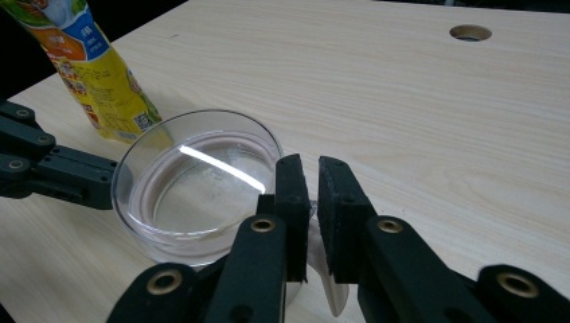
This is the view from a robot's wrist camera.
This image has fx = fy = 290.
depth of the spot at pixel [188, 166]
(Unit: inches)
6.2 inches.

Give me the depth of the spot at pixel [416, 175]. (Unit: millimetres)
243 millimetres.

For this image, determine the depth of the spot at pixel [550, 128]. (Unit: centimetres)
25.9 centimetres.

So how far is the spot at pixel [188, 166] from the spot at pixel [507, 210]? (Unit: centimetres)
22.5 centimetres.

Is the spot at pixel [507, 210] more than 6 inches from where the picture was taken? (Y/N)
Y.

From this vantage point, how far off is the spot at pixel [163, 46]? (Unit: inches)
18.9 inches.

